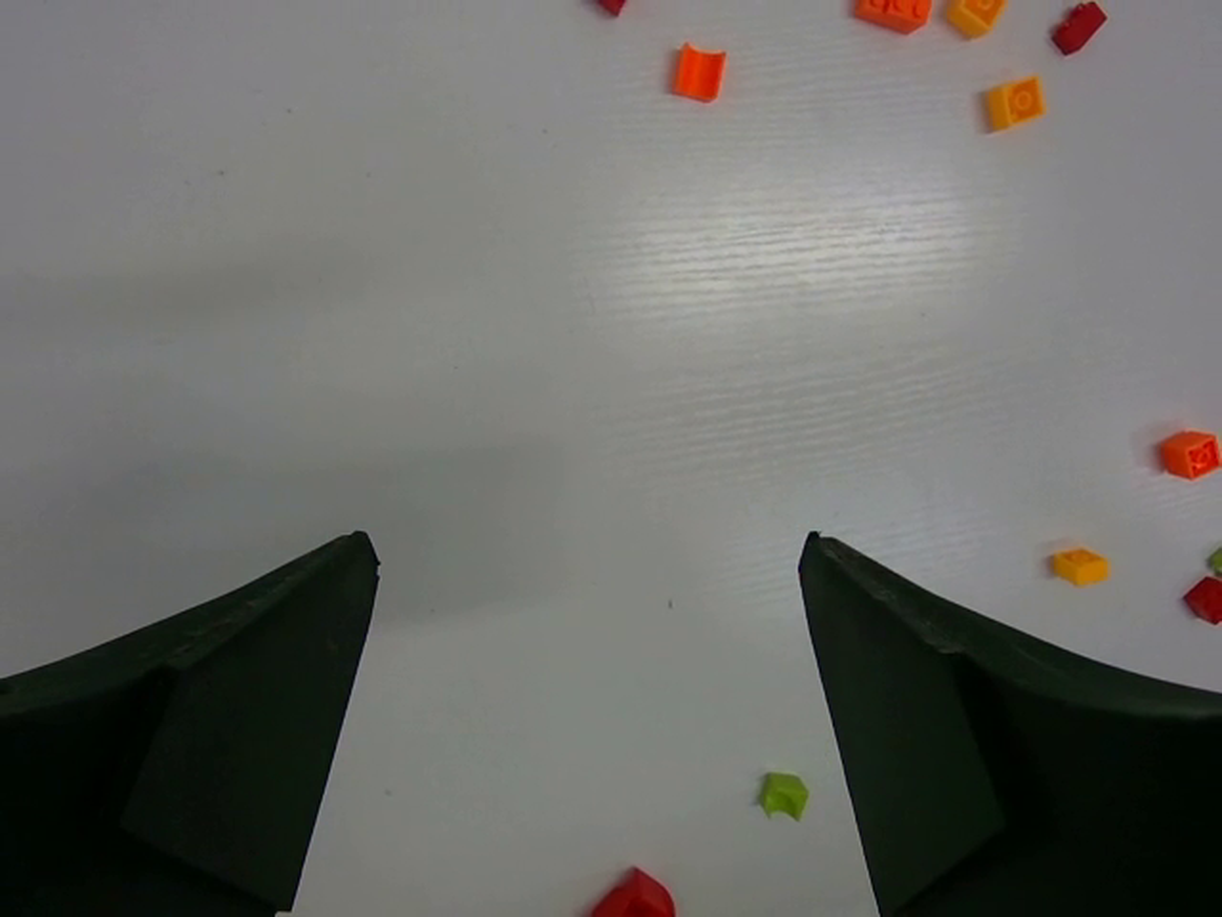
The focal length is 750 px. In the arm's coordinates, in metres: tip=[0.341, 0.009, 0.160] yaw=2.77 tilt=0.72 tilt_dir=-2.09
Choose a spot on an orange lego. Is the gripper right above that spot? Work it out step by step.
Orange lego: at (697, 75)
Going straight down, the gripper lands at: (550, 445)
Error right in the picture ≈ 0.056 m
Error up in the picture ≈ 0.138 m
Picture right, in the arm's axes = (cos(yaw), sin(yaw)) = (cos(2.77), sin(2.77)) = (-0.932, 0.363)
Picture up, in the arm's axes = (-sin(yaw), cos(yaw)) = (-0.363, -0.932)
Move = error right * picture right + error up * picture up = 0.056 * (-0.932, 0.363) + 0.138 * (-0.363, -0.932) = (-0.102, -0.108) m
Goal = tip + move = (0.341, 0.009) + (-0.102, -0.108) = (0.239, -0.099) m
Distance to move = sqrt((-0.102)^2 + (-0.108)^2) = 0.149 m
Lined up (within 0.02 m)? 0.149 >= 0.02, so no
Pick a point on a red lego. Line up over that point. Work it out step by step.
Red lego: at (1075, 39)
Going straight down, the gripper lands at: (550, 445)
Error right in the picture ≈ 0.207 m
Error up in the picture ≈ 0.157 m
Picture right, in the arm's axes = (cos(yaw), sin(yaw)) = (cos(2.77), sin(2.77)) = (-0.932, 0.363)
Picture up, in the arm's axes = (-sin(yaw), cos(yaw)) = (-0.363, -0.932)
Move = error right * picture right + error up * picture up = 0.207 * (-0.932, 0.363) + 0.157 * (-0.363, -0.932) = (-0.250, -0.071) m
Goal = tip + move = (0.341, 0.009) + (-0.250, -0.071) = (0.091, -0.062) m
Distance to move = sqrt((-0.250)^2 + (-0.071)^2) = 0.260 m
Lined up to begin with (within 0.02 m)? 0.260 >= 0.02, so no
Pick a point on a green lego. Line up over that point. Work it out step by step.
Green lego: at (783, 793)
Going straight down, the gripper lands at: (550, 445)
Error right in the picture ≈ 0.103 m
Error up in the picture ≈ -0.165 m
Picture right, in the arm's axes = (cos(yaw), sin(yaw)) = (cos(2.77), sin(2.77)) = (-0.932, 0.363)
Picture up, in the arm's axes = (-sin(yaw), cos(yaw)) = (-0.363, -0.932)
Move = error right * picture right + error up * picture up = 0.103 * (-0.932, 0.363) + (-0.165) * (-0.363, -0.932) = (-0.036, 0.191) m
Goal = tip + move = (0.341, 0.009) + (-0.036, 0.191) = (0.305, 0.200) m
Distance to move = sqrt((-0.036)^2 + 0.191^2) = 0.194 m
Lined up to begin with (within 0.02 m)? 0.194 >= 0.02, so no
